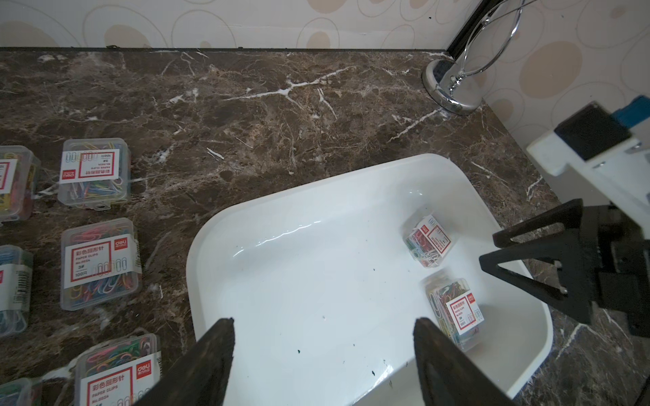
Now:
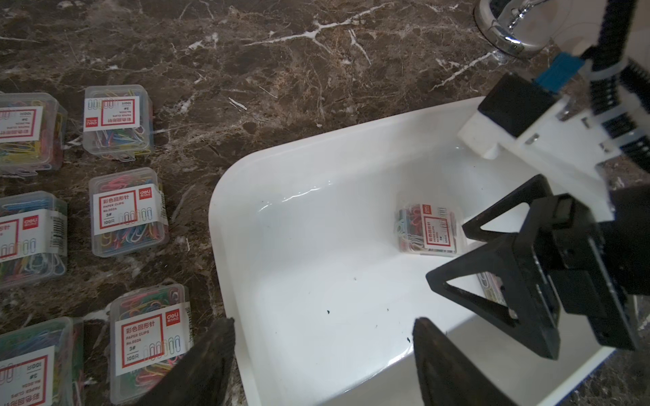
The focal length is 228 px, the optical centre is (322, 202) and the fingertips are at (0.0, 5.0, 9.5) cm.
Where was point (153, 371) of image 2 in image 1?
out of view
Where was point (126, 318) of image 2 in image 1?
[93, 374]
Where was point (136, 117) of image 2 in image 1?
[115, 169]
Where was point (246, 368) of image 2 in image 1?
out of view
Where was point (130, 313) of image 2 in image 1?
[98, 368]
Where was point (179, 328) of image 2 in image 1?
[150, 380]
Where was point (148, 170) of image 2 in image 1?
[124, 220]
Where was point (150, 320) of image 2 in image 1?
[119, 374]
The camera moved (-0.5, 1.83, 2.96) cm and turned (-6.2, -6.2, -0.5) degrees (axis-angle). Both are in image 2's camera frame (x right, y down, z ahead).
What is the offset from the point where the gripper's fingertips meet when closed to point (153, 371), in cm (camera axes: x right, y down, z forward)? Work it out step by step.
Same point in image 1: out of view, so can't triangulate
Depth by eye ≈ 17.2 cm
Right of the camera ≈ -12.8 cm
Down from the camera ≈ 12.0 cm
Offset = (right, down, depth) − fingertips = (-12.8, 12.0, 17.2) − (0.0, 5.0, 9.5) = (-12.8, 7.0, 7.7) cm
Between the fingers? no
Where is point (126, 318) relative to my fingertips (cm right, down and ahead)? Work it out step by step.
Same point in image 1: (93, 374)
Lens distortion: small
Corrected for the turn = (93, 374) rotated by (6.2, 6.2, 0.5) degrees = (149, 324)
Disparity in x = 149 − 126 = 23 px
Pixels from centre = 149 − 322 = -173 px
Depth = (focal length × move right − pixels from centre × move ahead) ÷ disparity = (228 × (-0.5) − (-173) × 2.96) ÷ 23 = (-114 − (-512.08)) ÷ 23 = 398.08 ÷ 23 = 17.3 cm
Right of the camera ≈ -14.9 cm
Down from the camera ≈ 8.3 cm
Offset = (right, down, depth) − fingertips = (-14.9, 8.3, 17.3) − (0.0, 5.0, 9.5) = (-14.9, 3.3, 7.8) cm
Between the fingers? no
